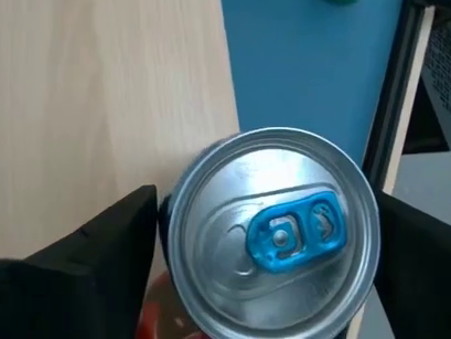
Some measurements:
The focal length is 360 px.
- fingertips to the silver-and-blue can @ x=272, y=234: 0.02 metres.
